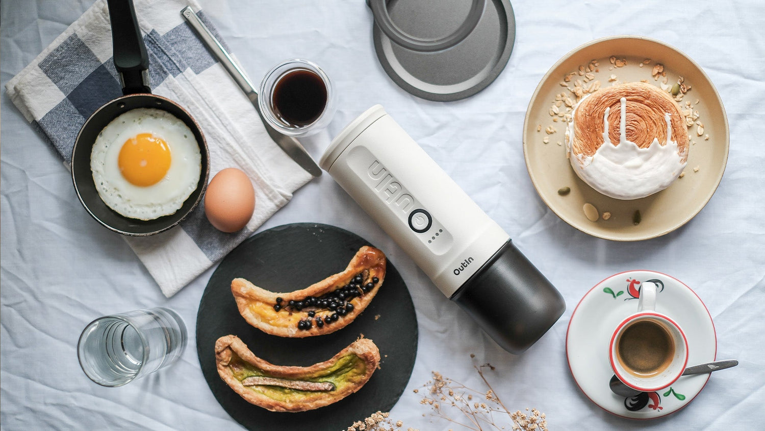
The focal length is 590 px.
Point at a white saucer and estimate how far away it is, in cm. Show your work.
Position in the image: (607, 319)
Edge pixels: (566, 351), (713, 331)
Span in the image = √((713 − 566)² + (351 − 331)²) = 148 px
Physical span ≈ 14.2 cm
Depth = focal length × physical span ÷ span in the image = 590 × 14.2 ÷ 148 = 56.6 cm
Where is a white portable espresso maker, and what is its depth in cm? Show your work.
Position in the image: (443, 231)
Edge pixels: (344, 130), (544, 332)
Span in the image = √((544 − 344)² + (332 − 130)²) = 284 px
Physical span ≈ 25.6 cm
Depth = focal length × physical span ÷ span in the image = 590 × 25.6 ÷ 284 = 53.2 cm
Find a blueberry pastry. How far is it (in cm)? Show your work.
Position in the image: (313, 299)
Edge pixels: (245, 317), (384, 278)
Span in the image = √((384 − 245)² + (317 − 278)²) = 144 px
Physical span ≈ 14.1 cm
Depth = focal length × physical span ÷ span in the image = 590 × 14.1 ÷ 144 = 57.8 cm
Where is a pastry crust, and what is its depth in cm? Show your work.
Position in the image: (291, 397)
Edge pixels: (218, 374), (371, 375)
Span in the image = √((371 − 218)² + (375 − 374)²) = 153 px
Physical span ≈ 14.9 cm
Depth = focal length × physical span ÷ span in the image = 590 × 14.9 ÷ 153 = 57.5 cm
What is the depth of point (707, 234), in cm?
58.9
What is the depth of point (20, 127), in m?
0.61
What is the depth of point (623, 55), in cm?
57.5
